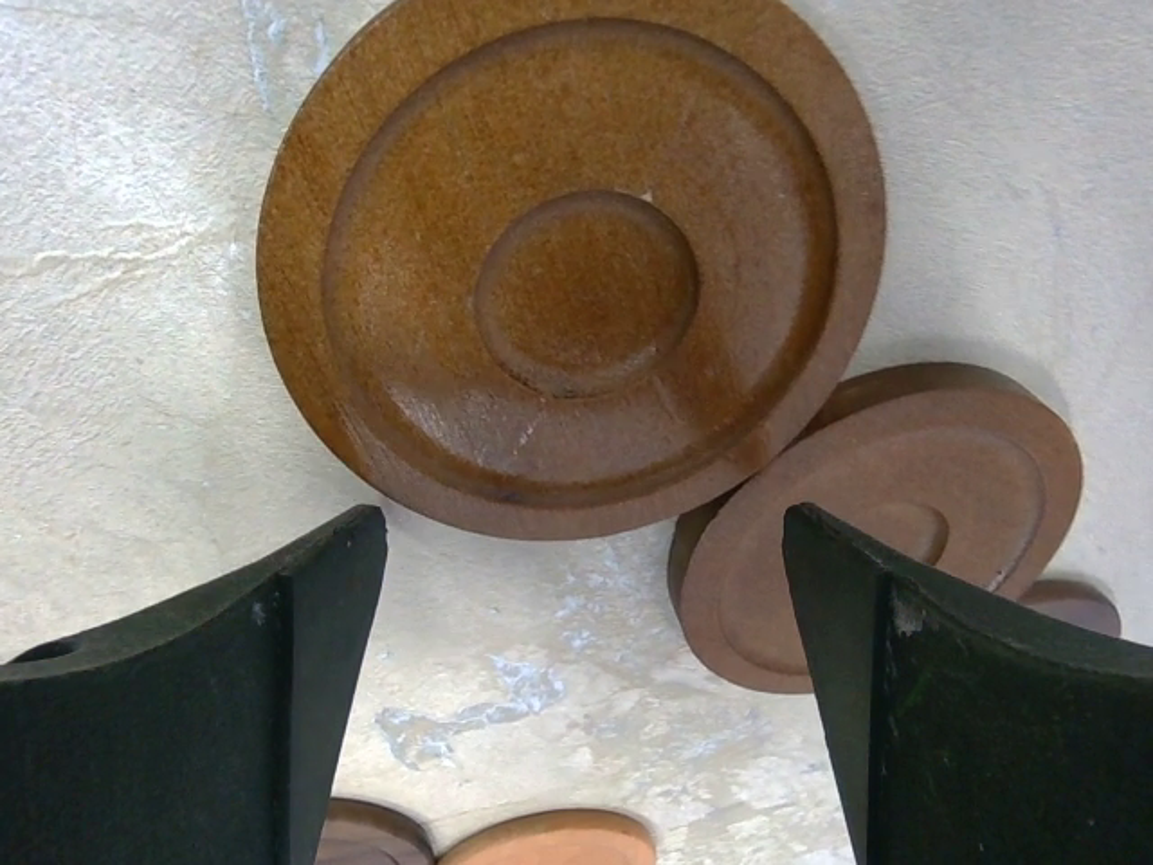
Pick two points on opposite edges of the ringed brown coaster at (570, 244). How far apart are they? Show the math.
True span: about 10.8 cm
Edges: (258, 269), (878, 269)
Apparent span = 878 - 258 = 620 px
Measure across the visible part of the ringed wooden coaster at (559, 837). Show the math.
True span: about 6.7 cm
Edges: (472, 837), (649, 837)
Apparent span = 649 - 472 = 177 px
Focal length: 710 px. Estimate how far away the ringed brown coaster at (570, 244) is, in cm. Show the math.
Distance from the camera = focal length * true span / apparent span = 710 * 10.8 / 620 = 12.4 cm
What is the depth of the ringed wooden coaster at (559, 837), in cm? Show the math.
Distance from the camera = focal length * true span / apparent span = 710 * 6.7 / 177 = 26.9 cm
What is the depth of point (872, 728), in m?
0.10
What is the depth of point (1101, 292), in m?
0.16
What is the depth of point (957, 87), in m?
0.12
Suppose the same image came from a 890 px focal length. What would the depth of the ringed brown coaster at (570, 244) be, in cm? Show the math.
Distance from the camera = focal length * true span / apparent span = 890 * 10.8 / 620 = 15.5 cm
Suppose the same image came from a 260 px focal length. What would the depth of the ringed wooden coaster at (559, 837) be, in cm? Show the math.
Distance from the camera = focal length * true span / apparent span = 260 * 6.7 / 177 = 9.8 cm
